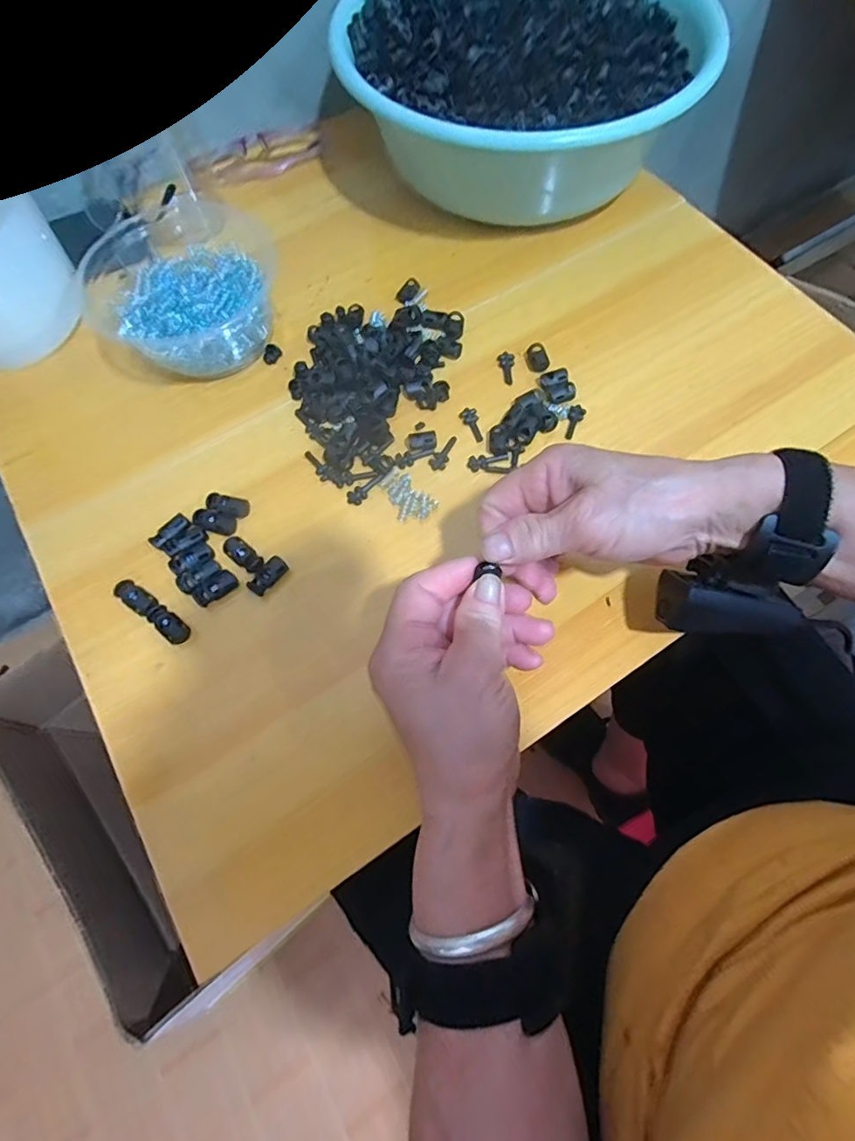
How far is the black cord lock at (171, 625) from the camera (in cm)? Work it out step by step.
Endpoints: (153, 609), (186, 641)
Real size ≈ 2.9 cm
Apparent size = sqrt((186 - 153)^2 + (641 - 609)^2) = 46 px
Focal length ≈ 520 px
Distance = focal length * real size / apparent size = 520 * 2.9 / 46 = 32.8 cm
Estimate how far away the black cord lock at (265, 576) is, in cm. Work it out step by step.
Endpoints: (249, 590), (284, 560)
Real size ≈ 2.9 cm
Apparent size = sqrt((284 - 249)^2 + (590 - 560)^2) = 46 px
Distance = focal length * real size / apparent size = 520 * 2.9 / 46 = 32.8 cm
